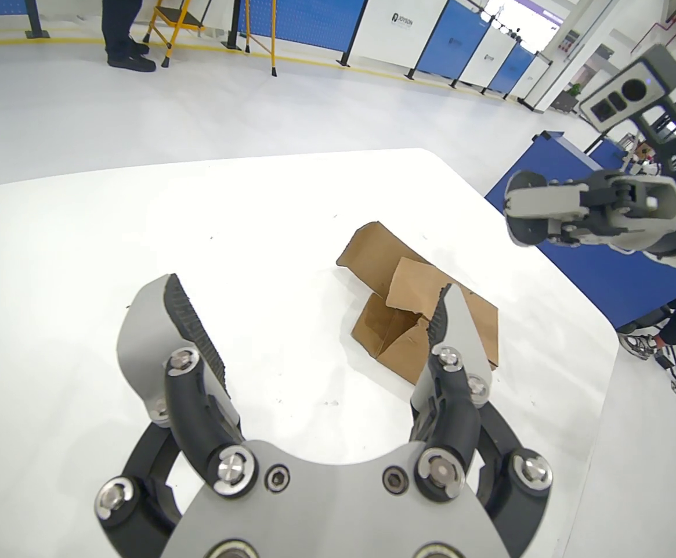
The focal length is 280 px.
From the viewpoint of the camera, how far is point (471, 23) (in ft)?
12.20

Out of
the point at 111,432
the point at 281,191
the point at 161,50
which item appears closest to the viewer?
the point at 111,432

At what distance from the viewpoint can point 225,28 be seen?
7.497 ft

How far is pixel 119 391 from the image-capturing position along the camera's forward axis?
0.638ft

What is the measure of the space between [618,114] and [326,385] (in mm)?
340

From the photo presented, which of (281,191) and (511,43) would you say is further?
(511,43)

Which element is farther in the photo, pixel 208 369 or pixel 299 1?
pixel 299 1

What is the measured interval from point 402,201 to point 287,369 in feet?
1.23

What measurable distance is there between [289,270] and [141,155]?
142.5 centimetres

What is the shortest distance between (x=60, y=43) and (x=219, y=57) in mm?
1066

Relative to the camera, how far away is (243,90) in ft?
6.57

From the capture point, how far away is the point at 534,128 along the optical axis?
508.3 cm

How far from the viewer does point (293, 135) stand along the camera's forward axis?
1.87m

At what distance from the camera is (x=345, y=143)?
206.7 centimetres

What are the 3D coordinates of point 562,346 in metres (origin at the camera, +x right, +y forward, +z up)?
(0.360, 0.429, -0.107)

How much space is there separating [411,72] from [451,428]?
4931 mm

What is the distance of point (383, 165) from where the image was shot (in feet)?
1.86

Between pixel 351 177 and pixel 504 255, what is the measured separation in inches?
12.82

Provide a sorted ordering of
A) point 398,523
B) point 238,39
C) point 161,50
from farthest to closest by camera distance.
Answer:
point 238,39 → point 161,50 → point 398,523

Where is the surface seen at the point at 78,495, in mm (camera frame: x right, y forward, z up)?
(-163, 152, -136)

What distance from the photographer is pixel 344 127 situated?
2.23m

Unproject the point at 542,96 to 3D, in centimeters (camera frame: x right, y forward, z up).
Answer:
(411.9, 538.5, 368.3)
